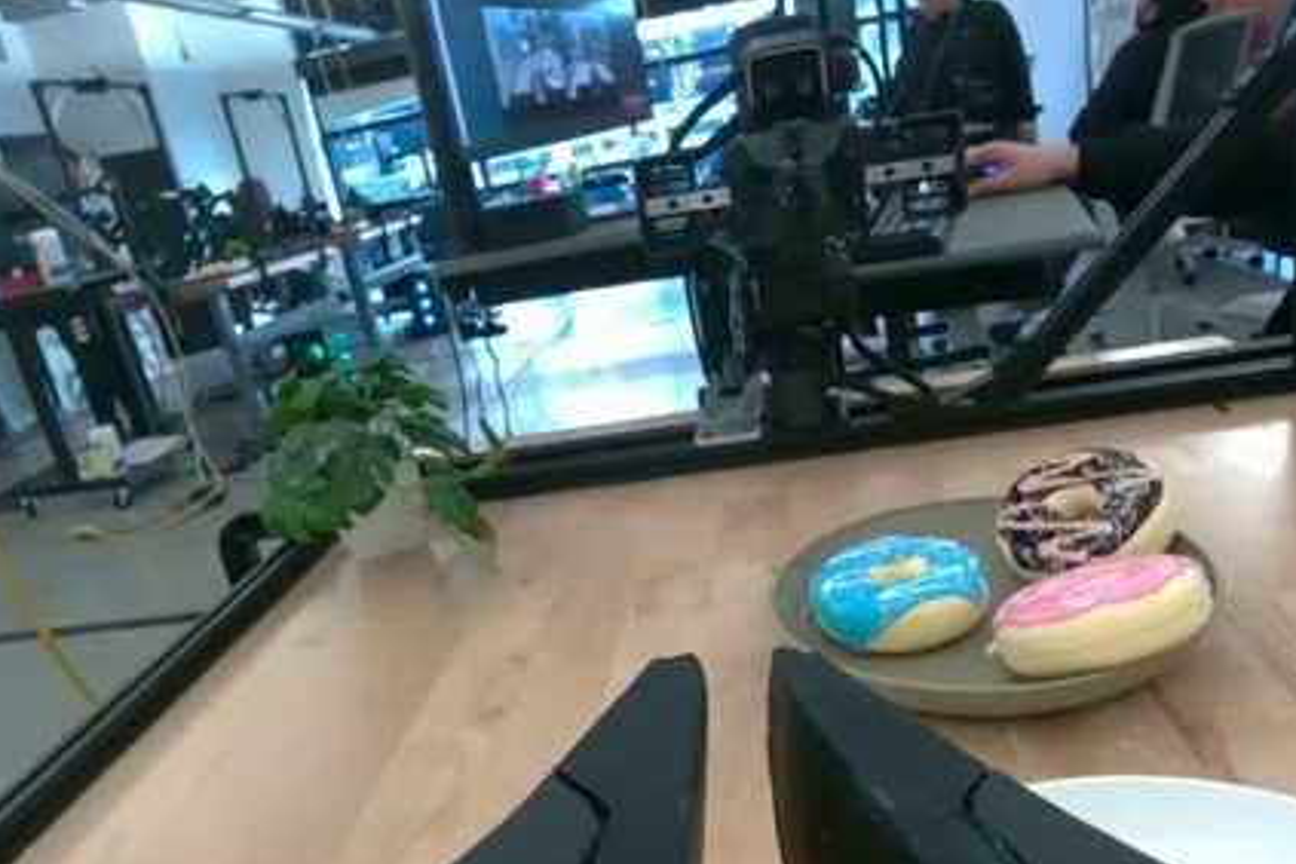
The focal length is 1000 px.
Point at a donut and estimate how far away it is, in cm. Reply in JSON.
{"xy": [902, 589], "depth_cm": 44.3}
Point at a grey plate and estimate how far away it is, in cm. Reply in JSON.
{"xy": [948, 681], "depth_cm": 41.7}
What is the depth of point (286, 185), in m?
4.195
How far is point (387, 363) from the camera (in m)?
0.705
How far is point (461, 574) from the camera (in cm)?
63.9
